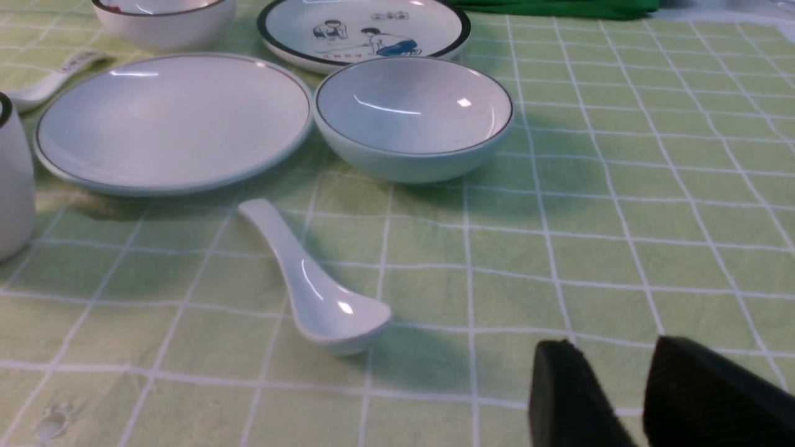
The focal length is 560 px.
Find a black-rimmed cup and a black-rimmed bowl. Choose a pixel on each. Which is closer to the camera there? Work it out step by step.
Black-rimmed cup: pixel (12, 180), depth ≈ 28.1 cm
Black-rimmed bowl: pixel (165, 22), depth ≈ 43.4 cm
Depths: 28.1 < 43.4
Closer: black-rimmed cup
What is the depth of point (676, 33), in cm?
58.1
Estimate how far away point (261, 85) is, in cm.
43.7
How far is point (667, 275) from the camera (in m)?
0.322
